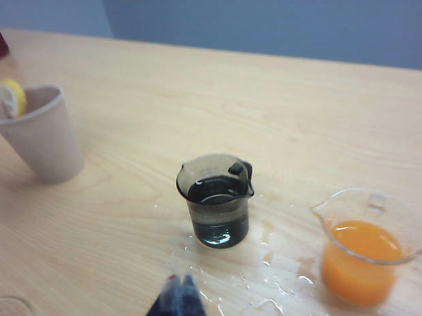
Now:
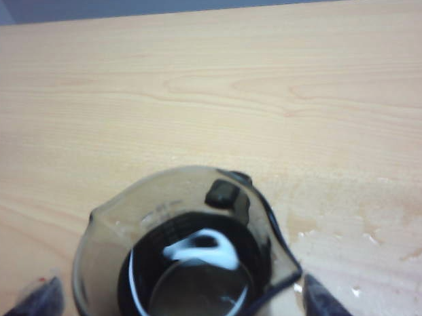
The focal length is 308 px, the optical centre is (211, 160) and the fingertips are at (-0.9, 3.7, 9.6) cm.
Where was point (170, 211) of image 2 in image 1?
[212, 171]
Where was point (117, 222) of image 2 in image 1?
[191, 170]
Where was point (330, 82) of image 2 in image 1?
[323, 124]
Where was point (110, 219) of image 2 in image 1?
[189, 168]
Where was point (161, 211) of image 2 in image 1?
[209, 170]
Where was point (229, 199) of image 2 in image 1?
[238, 171]
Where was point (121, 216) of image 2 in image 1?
[193, 168]
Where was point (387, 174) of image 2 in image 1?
[330, 181]
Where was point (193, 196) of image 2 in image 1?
[223, 167]
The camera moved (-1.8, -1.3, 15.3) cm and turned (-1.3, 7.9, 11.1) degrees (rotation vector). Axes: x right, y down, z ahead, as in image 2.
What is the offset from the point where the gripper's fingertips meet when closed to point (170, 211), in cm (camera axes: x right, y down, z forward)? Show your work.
Match in image 1: (212, 171)
Lens distortion: small
Without the rotation = (212, 171) rotated by (1.3, -7.9, -11.1) degrees = (171, 168)
Parallax in y = 168 - 211 = -43 px
Pixels from centre = 168 - 160 = 8 px
Depth = (focal length × move down - pixels from centre × move ahead) / parallax = (308 × (-1.3) - 8 × 15.3) / (-43) = (-400.4 - 122.4) / (-43) = -522.8 / (-43) = 12.2 cm
Right of the camera = (x - centre x) × depth / focal length = (170 - 211) × 12.2 / 308 = -1.6 cm
Down from the camera = (y - centre y) × depth / focal length = (211 - 160) × 12.2 / 308 = 2.0 cm
Offset = (right, down, depth) - fingertips = (-1.6, 2.0, 12.2) - (-0.9, 3.7, 9.6) = (-0.7, -1.7, 2.6) cm
Between the fingers? no
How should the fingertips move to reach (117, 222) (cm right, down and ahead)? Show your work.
Match in image 1: (191, 170)
Lens distortion: small
Without the rotation = (191, 170) rotated by (1.3, -7.9, -11.1) degrees = (150, 171)
Parallax in y = 171 - 222 = -51 px
Pixels from centre = 171 - 160 = 11 px
Depth = (focal length × move down - pixels from centre × move ahead) / parallax = (308 × (-1.3) - 11 × 15.3) / (-51) = (-400.4 - 168.3) / (-51) = -568.7 / (-51) = 11.2 cm
Right of the camera = (x - centre x) × depth / focal length = (117 - 211) × 11.2 / 308 = -3.4 cm
Down from the camera = (y - centre y) × depth / focal length = (222 - 160) × 11.2 / 308 = 2.3 cm
Offset = (right, down, depth) - fingertips = (-3.4, 2.3, 11.2) - (-0.9, 3.7, 9.6) = (-2.5, -1.4, 1.6) cm
Between the fingers? no
